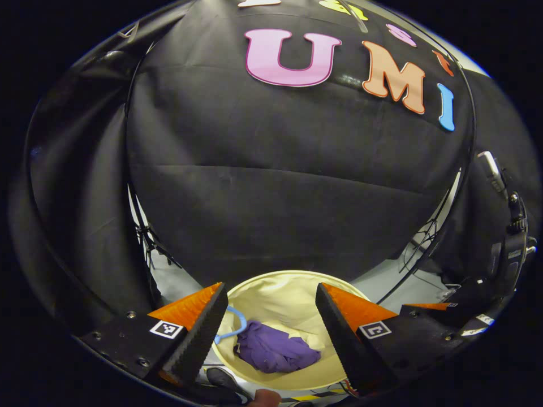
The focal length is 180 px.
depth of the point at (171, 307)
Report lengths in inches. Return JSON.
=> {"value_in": 3.4}
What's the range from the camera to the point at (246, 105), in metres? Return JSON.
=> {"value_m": 0.402}
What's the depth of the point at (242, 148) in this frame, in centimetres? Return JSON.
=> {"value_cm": 45.7}
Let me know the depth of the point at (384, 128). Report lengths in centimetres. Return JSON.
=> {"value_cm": 44.6}
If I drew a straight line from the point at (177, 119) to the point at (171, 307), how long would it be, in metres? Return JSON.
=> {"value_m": 0.483}
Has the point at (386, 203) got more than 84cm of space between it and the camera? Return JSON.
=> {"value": false}
